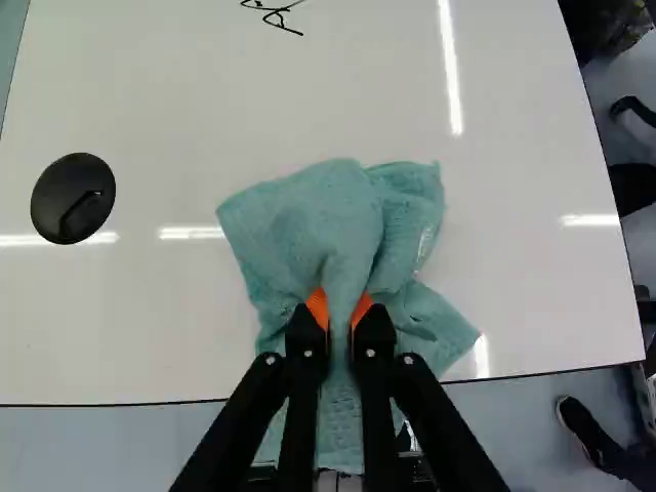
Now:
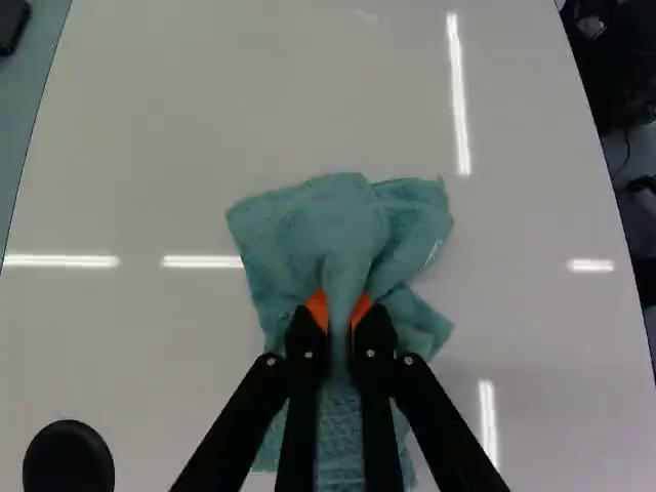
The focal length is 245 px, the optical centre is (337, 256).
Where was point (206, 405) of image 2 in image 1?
[195, 127]
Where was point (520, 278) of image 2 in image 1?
[465, 21]
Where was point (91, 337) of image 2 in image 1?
[94, 89]
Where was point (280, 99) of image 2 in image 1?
out of view
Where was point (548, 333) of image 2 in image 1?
[490, 60]
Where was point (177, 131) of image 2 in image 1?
out of view
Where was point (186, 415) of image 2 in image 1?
[178, 136]
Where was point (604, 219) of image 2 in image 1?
out of view
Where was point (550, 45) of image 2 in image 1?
out of view
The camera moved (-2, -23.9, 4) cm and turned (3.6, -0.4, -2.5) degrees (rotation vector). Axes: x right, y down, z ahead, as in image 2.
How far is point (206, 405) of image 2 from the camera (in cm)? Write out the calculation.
Match in image 1: (195, 127)
Lens distortion: small
Corrected for the turn = (195, 127) rotated by (-3.6, 0.4, 2.5) degrees = (207, 141)
Shift in y = 141 - 405 = -264 px
Pixels from centre = 141 - 256 = -115 px
Depth = (focal length · move down - pixels from centre · move ahead) / shift = (245 · (-23.9) - (-115) · 4) / (-264) = (-5855.5 - (-460)) / (-264) = -5395.5 / (-264) = 20.4 cm
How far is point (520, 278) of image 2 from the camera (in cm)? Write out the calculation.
Match in image 1: (465, 21)
Lens distortion: too large to triangulate
Depth ≈ 21.7 cm
